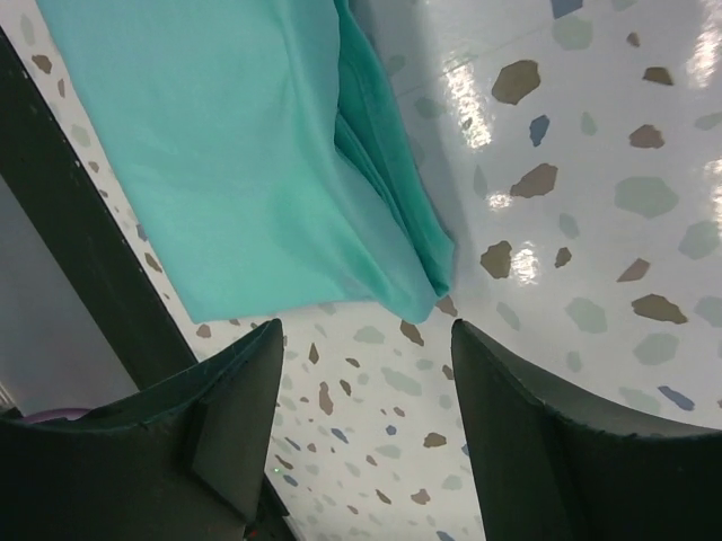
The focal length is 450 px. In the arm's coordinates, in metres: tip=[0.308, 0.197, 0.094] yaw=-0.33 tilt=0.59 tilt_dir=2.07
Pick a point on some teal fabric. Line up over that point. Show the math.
Teal fabric: at (246, 121)
Where the gripper would land: (417, 271)
Gap right in the picture ~ -0.084 m
Gap up in the picture ~ 0.055 m
Picture right, in the arm's axes = (cos(yaw), sin(yaw)) = (cos(-0.33), sin(-0.33)) = (0.946, -0.324)
Picture up, in the arm's axes = (-sin(yaw), cos(yaw)) = (0.324, 0.946)
Move = gap right * picture right + gap up * picture up = -0.084 * (0.946, -0.324) + 0.055 * (0.324, 0.946) = (-0.062, 0.079) m
Goal = tip + move = (0.308, 0.197) + (-0.062, 0.079) = (0.246, 0.276) m
Length of the move = sqrt((-0.062)**2 + 0.079**2) = 0.100 m
Lined up to begin with (within 0.02 m)? 0.100 >= 0.02, so no
